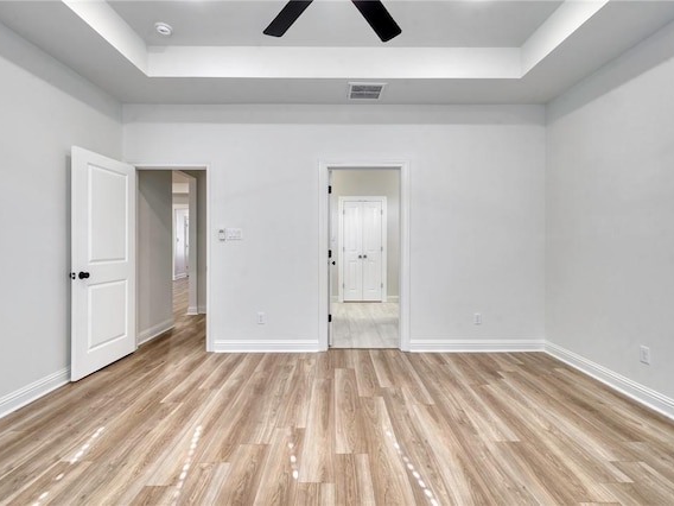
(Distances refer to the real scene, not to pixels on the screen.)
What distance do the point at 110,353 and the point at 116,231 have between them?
3.76 feet

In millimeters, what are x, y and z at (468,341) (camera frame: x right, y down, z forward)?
(1396, 943, 3554)

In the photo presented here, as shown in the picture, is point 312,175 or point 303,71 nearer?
point 303,71

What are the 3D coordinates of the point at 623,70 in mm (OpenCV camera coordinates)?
(2220, -1411, 2590)

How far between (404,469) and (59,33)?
3.56 m

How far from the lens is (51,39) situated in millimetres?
2398

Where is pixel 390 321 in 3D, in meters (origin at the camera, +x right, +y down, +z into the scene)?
(0.80, 1.02, 4.97)

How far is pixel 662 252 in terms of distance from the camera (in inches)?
90.7

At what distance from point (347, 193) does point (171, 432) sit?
526 centimetres

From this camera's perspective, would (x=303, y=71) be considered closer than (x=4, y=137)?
No

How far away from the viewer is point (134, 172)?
344cm

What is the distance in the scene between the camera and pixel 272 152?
354cm

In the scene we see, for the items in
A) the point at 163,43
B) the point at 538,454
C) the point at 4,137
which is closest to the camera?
the point at 538,454

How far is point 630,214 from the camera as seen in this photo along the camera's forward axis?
101 inches

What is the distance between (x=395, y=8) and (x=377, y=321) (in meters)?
3.78

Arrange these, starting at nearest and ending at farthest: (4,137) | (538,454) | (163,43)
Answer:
(538,454), (4,137), (163,43)

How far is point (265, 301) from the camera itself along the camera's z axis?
11.7 feet

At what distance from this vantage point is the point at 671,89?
2.24m

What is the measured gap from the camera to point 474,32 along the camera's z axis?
279cm

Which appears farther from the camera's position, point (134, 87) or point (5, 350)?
point (134, 87)

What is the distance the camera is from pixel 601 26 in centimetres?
229

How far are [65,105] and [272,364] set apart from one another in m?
2.85

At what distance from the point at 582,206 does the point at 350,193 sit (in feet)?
13.5
